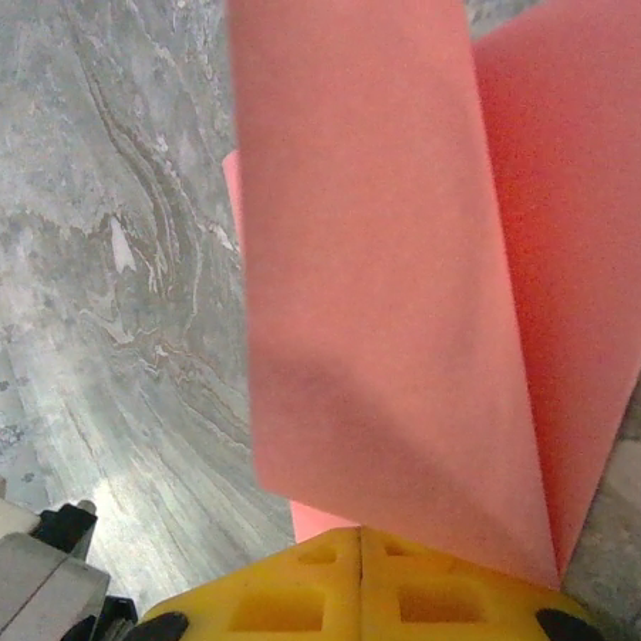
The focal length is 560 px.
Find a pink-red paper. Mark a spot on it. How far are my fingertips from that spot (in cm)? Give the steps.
Where the fingertips would meet: pixel (363, 551), depth ≈ 9.3 cm
Pink-red paper: pixel (388, 164), depth ≈ 6.5 cm
Ahead = object depth − fingertip depth = 6.5 − 9.3 = -2.8 cm
Right of the fingertips ≈ 0.3 cm
Down from the fingertips ≈ -5.6 cm
Distance = √(ahead² + right² + down²) = √((-2.8)² + 0.3² + (-5.6)²) = 6.3 cm
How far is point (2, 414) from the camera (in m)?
0.64
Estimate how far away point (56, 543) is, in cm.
11.7
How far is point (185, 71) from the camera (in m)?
0.11
